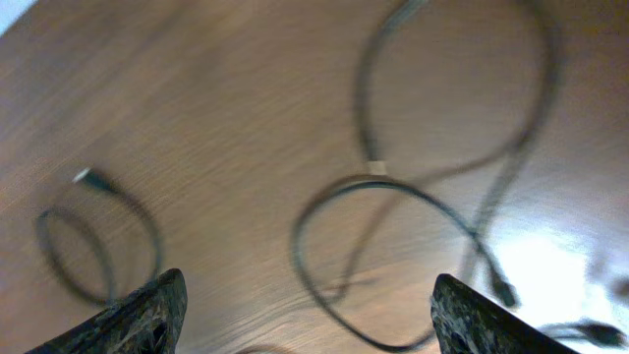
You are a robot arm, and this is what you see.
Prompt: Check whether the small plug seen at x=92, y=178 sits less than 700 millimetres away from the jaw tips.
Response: yep

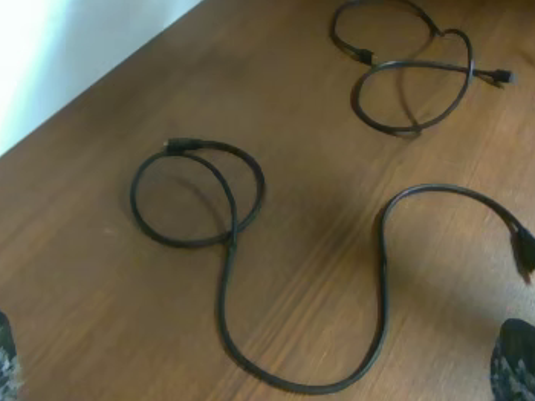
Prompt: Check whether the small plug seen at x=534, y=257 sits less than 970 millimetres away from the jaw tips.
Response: yep

